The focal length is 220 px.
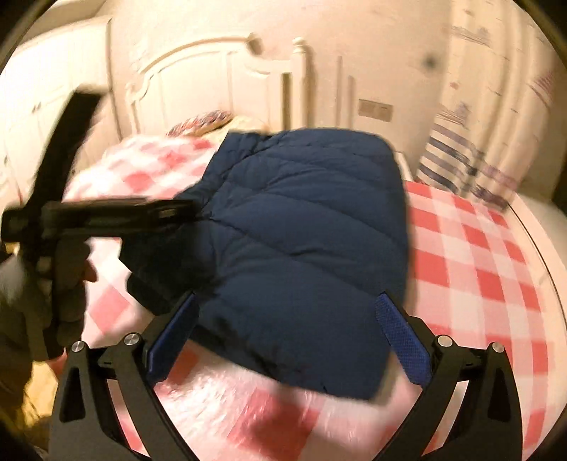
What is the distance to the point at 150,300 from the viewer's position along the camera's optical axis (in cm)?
18.5

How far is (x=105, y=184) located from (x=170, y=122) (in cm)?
128.1

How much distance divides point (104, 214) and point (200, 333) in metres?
0.123

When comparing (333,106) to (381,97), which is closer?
(381,97)

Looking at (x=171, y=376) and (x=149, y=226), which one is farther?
(x=171, y=376)

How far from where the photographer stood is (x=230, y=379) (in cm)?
15.4

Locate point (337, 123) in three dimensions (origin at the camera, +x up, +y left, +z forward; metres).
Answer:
(0.580, -0.277, 1.019)

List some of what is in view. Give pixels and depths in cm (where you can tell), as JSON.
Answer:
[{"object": "white headboard", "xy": [213, 73], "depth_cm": 99.3}, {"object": "striped curtain", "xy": [471, 142]}]

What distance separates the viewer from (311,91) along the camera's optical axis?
3.135 ft

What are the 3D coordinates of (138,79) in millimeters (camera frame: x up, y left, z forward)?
(1278, 1211, 1152)

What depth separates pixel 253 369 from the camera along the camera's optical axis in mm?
147

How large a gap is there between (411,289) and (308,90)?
1.081 metres

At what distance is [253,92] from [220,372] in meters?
1.250

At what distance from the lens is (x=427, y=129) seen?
0.843 m

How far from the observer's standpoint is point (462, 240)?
273 mm

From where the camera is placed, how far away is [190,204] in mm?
172

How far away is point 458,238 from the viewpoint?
279 millimetres
